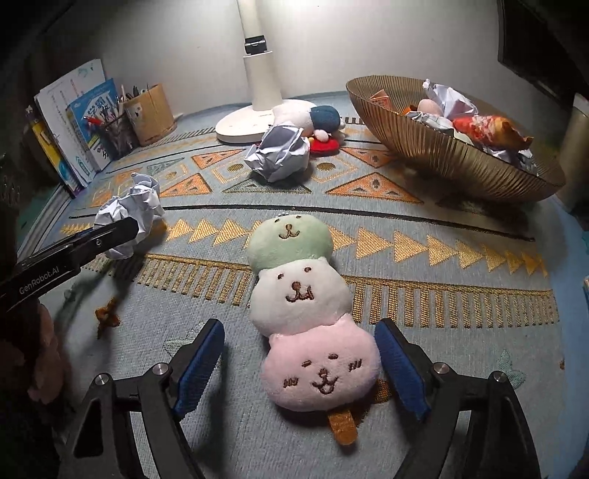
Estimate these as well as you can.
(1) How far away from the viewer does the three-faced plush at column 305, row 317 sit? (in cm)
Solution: 9.9 cm.
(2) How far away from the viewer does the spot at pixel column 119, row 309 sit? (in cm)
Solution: 14.5 cm.
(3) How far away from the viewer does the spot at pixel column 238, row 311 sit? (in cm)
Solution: 13.6 cm.
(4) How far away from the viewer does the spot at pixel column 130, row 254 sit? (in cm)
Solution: 15.9 cm.
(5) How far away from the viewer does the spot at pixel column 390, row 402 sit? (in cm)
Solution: 9.5 cm.
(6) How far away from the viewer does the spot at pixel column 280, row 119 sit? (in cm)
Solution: 21.5 cm.
